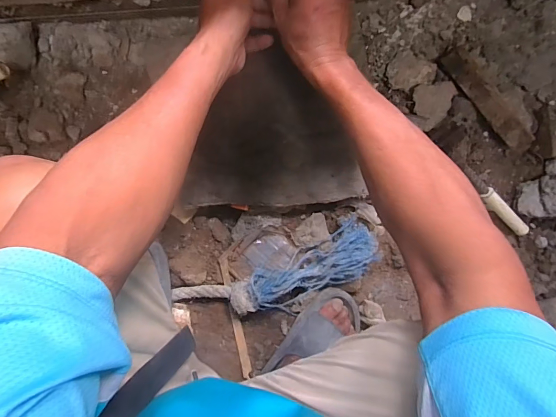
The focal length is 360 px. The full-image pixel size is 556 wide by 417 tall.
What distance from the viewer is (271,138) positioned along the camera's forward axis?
650mm

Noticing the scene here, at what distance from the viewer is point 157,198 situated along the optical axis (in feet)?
0.922

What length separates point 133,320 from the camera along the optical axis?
367 mm

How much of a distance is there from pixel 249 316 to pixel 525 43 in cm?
72.9

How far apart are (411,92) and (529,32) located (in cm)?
22.9

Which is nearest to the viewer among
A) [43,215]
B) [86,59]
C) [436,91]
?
[43,215]

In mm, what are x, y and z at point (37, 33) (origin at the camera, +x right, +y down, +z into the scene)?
(-400, -292, 567)

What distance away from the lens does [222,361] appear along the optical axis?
28.34 inches

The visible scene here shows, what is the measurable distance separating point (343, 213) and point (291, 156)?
15.9 centimetres

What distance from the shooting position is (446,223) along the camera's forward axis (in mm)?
295

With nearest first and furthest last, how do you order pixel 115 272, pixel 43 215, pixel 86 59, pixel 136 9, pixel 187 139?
1. pixel 43 215
2. pixel 115 272
3. pixel 187 139
4. pixel 136 9
5. pixel 86 59

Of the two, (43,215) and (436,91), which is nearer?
(43,215)

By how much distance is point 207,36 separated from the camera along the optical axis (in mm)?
351

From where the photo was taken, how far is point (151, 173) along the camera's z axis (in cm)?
27.6

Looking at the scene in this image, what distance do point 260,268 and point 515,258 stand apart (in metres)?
0.460

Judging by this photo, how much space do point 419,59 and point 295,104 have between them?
0.826 ft

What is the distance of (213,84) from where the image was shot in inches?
13.77

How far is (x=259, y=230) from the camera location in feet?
2.242

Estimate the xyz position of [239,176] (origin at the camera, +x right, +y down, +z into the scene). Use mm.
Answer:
(-71, -62, 657)

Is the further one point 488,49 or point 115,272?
point 488,49

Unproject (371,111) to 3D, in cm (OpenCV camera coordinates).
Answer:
(9.3, -9.8, 35.5)

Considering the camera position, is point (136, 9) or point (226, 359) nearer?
point (136, 9)

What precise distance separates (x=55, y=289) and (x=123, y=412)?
8.93 inches
